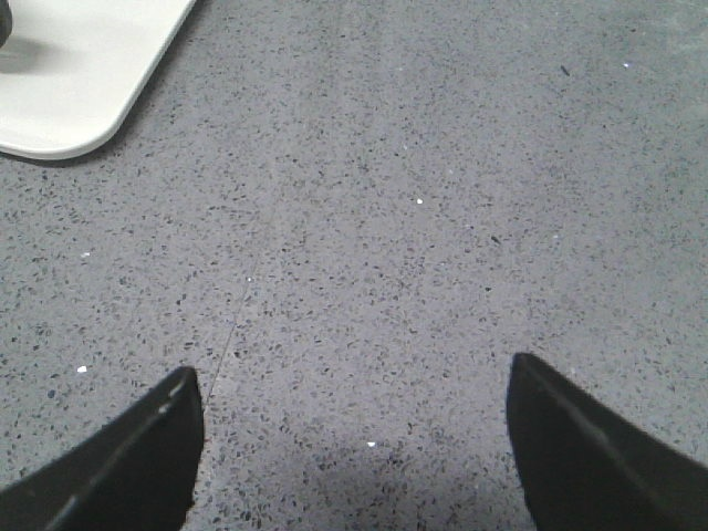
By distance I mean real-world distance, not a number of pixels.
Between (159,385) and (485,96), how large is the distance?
321mm

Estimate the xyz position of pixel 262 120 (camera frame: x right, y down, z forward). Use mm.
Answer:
(-53, -80, 328)

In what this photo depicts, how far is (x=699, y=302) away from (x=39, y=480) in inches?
12.59

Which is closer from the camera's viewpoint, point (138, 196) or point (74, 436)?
point (74, 436)

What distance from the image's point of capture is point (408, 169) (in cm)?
32.2

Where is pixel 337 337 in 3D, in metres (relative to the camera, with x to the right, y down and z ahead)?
(-0.006, 0.040, 0.256)

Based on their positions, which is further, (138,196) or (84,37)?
(84,37)

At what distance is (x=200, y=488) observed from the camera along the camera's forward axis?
21.3 centimetres

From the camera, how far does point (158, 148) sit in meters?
0.304

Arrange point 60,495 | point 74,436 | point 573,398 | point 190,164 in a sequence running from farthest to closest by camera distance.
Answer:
point 190,164 → point 74,436 → point 573,398 → point 60,495

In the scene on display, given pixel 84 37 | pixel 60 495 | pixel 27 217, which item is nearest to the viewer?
pixel 60 495

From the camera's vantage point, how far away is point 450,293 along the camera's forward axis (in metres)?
0.278

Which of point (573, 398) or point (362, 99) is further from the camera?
point (362, 99)

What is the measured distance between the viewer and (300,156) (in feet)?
1.036

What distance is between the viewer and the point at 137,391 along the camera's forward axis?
0.755 ft

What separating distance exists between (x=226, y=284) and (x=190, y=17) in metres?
0.212

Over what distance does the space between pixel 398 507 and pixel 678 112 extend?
1.108ft

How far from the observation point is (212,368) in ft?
0.787

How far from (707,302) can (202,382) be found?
265 millimetres

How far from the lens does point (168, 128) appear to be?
0.313 meters

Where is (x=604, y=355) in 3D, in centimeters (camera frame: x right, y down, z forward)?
(12.5, 5.1, 27.0)

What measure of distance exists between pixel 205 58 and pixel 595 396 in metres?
0.299

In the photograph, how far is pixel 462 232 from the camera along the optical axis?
11.84 inches
